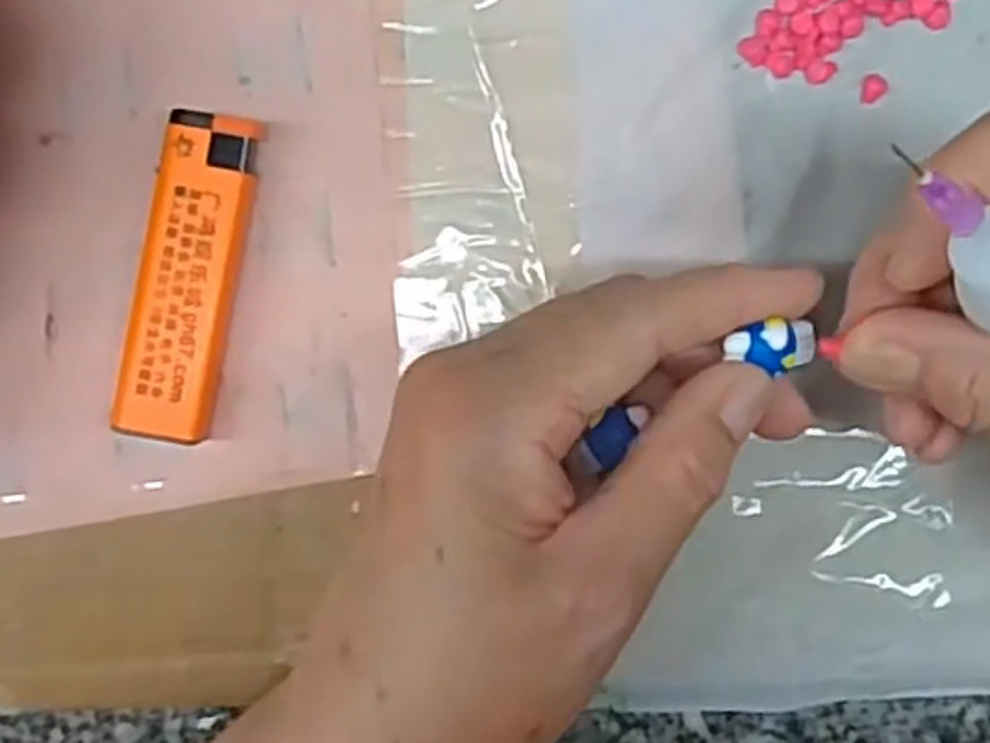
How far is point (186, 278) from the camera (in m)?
0.264
